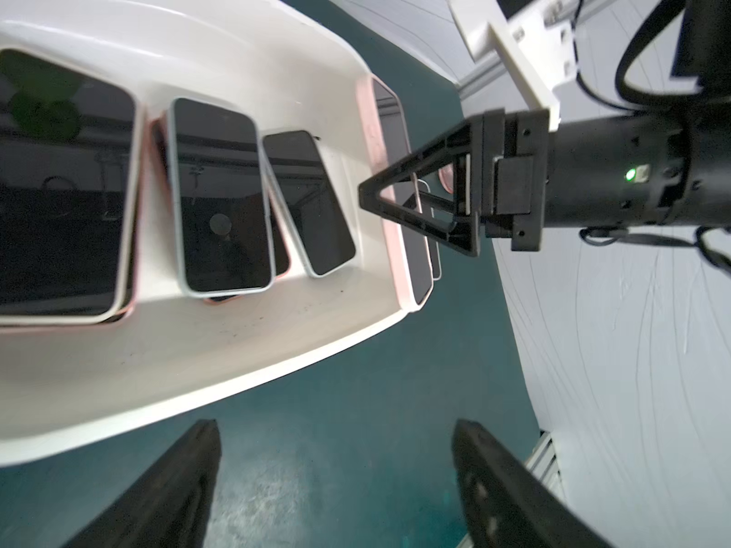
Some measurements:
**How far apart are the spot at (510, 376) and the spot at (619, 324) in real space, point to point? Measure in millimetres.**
Somewhere around 202 mm.

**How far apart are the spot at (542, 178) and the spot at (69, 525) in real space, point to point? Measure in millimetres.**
Somewhere around 317 mm.

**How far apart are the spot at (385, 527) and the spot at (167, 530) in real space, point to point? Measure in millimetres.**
Somewhere around 334 mm.

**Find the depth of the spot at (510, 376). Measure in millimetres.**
That's 611 mm.

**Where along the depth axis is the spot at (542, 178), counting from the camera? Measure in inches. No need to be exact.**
Around 6 in.

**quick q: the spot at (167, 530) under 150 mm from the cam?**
Yes.

